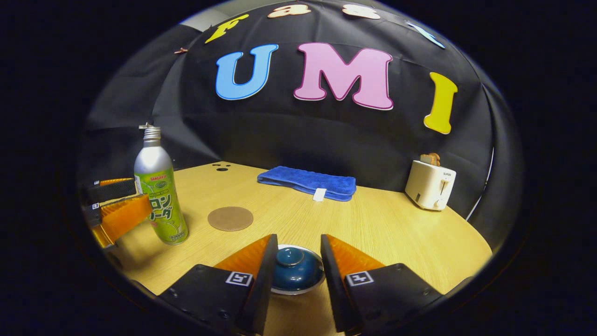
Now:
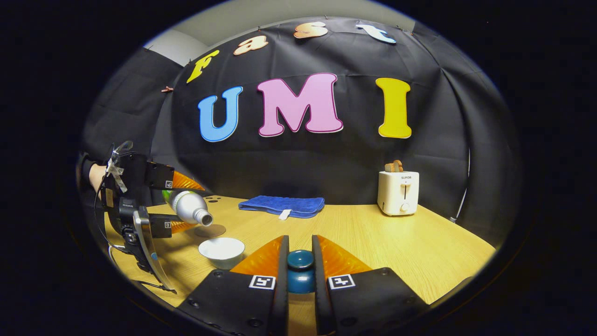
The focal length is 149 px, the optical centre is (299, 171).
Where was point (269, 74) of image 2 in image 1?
[313, 38]
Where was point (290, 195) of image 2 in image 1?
[316, 170]
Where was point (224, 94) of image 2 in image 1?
[252, 50]
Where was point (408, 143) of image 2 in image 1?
[444, 140]
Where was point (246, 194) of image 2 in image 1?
[264, 163]
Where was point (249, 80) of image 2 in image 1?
[287, 40]
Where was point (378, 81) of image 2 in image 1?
[432, 74]
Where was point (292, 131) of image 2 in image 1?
[335, 99]
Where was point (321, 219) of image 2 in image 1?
[359, 203]
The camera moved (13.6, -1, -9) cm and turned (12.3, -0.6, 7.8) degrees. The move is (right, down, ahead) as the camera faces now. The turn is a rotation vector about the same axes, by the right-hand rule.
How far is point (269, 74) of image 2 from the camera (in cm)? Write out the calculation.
Match in image 1: (313, 38)
Lens distortion: too large to triangulate
Estimated depth ≈ 58.0 cm
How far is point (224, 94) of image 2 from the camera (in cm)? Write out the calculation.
Match in image 1: (252, 50)
Lens distortion: too large to triangulate
Estimated depth ≈ 64.2 cm
